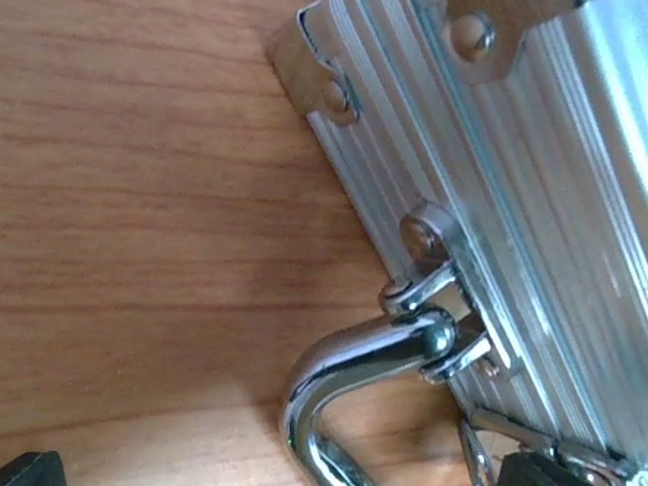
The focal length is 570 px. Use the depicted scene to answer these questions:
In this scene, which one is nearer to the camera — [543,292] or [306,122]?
[543,292]

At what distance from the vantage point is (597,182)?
0.232ft

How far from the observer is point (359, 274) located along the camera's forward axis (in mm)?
120

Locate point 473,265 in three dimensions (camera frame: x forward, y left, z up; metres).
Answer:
(0.093, -0.024, -0.004)

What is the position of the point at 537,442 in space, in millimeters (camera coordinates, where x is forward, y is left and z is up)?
(107, -40, -37)

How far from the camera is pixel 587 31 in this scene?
62 millimetres

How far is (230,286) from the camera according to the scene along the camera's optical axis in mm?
106

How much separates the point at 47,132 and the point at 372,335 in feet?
0.207

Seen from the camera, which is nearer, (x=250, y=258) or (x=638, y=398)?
(x=638, y=398)

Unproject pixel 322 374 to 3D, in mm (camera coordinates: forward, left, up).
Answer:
(99, 0, -23)

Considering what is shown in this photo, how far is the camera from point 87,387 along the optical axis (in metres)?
0.093

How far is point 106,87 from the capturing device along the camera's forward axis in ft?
0.310

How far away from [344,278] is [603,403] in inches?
2.01

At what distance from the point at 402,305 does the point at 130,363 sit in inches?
1.89

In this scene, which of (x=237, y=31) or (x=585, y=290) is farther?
(x=237, y=31)

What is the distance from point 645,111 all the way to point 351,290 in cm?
6.5

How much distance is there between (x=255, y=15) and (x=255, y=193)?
3.3 centimetres

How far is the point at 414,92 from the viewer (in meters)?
0.084

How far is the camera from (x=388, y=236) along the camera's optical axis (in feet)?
0.360

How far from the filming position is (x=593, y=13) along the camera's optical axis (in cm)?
6.1

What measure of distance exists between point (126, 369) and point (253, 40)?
0.064 m
